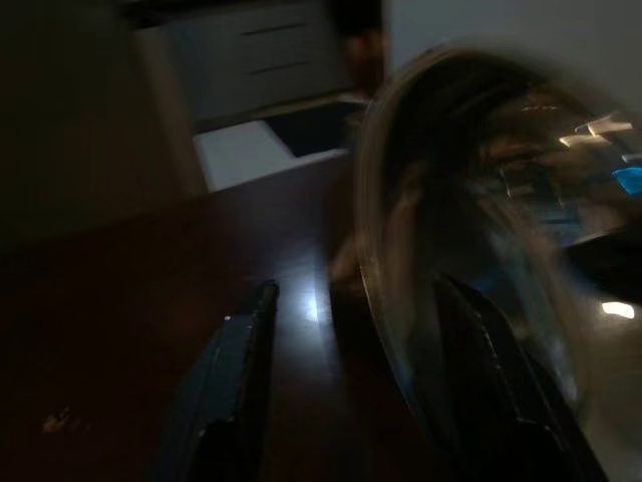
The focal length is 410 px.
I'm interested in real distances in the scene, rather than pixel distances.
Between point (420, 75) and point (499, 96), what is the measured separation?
4.4cm

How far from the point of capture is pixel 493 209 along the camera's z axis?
17.5 cm

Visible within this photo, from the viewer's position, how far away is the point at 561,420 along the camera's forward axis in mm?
69

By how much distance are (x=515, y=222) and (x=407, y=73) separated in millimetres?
82

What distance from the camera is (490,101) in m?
0.16

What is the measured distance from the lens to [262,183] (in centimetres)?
48.2

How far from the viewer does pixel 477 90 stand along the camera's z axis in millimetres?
157

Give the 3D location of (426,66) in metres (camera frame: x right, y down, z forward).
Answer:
(0.035, -0.058, 0.139)

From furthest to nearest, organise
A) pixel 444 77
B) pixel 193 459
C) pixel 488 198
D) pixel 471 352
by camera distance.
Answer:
pixel 488 198 > pixel 444 77 > pixel 471 352 > pixel 193 459

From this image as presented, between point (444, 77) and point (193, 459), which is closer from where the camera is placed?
point (193, 459)

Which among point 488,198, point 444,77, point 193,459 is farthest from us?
point 488,198

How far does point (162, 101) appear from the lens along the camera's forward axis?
84.8 cm

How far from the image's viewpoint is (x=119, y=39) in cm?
77.7

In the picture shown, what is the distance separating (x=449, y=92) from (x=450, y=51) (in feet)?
0.04

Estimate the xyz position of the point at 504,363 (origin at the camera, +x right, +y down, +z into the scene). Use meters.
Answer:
(0.034, 0.023, 0.077)

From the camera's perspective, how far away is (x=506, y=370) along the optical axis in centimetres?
7.5

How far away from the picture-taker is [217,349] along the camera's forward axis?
0.08 m

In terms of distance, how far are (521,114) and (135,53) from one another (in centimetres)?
83.1

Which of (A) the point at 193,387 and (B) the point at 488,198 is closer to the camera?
(A) the point at 193,387

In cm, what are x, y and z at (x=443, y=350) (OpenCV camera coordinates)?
(2.8, 2.6, 9.7)
